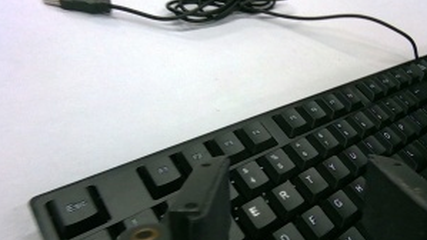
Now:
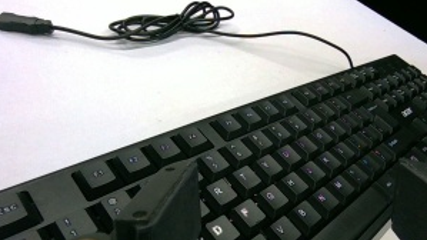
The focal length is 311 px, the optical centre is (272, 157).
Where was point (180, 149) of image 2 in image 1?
[244, 146]
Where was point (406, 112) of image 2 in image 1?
out of view
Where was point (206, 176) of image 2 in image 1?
[271, 177]
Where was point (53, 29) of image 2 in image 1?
[112, 8]
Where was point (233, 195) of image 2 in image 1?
[300, 200]
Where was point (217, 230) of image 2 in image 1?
[285, 239]
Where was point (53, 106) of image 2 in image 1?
[114, 91]
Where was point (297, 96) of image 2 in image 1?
[362, 89]
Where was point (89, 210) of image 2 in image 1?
[155, 209]
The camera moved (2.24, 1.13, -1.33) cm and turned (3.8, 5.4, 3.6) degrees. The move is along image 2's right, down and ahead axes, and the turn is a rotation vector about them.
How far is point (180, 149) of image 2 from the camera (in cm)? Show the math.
Same point in image 1: (244, 146)
Lens distortion: small
With the camera's turn undone = (244, 146) rotated by (-3.8, -5.4, -3.6) degrees = (214, 169)
Disparity in x = 214 − 180 = 34 px
Pixels from centre = 214 − 272 = -58 px
Depth = (focal length × move right − pixels from centre × move ahead) ÷ disparity = (311 × 2.24 − (-58) × (-1.33)) ÷ 34 = (696.64 − 77.14) ÷ 34 = 619.5 ÷ 34 = 18.2 cm
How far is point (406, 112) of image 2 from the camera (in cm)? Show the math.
Same point in image 1: out of view, so can't triangulate
Depth by eye ≈ 30.6 cm
